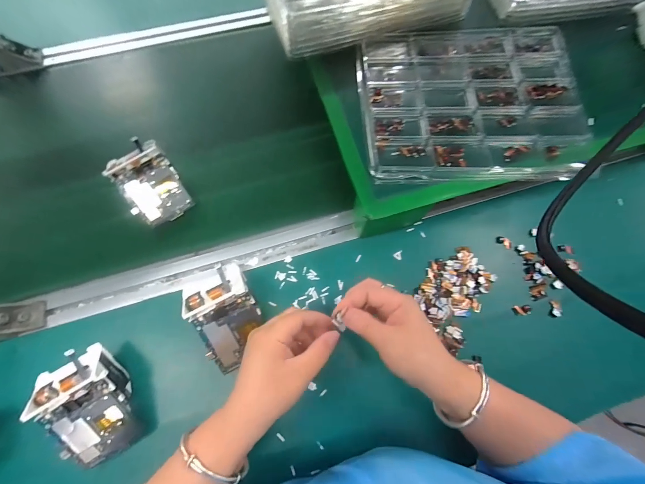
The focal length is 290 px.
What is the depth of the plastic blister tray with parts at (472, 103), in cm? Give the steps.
Edge pixels: (361, 109), (582, 101)
Physical span ~ 29.0 cm
Span in the image = sqrt((582 - 361)**2 + (109 - 101)**2) = 221 px
Distance = focal length * physical span / span in the image = 290 * 29.0 / 221 = 38.1 cm
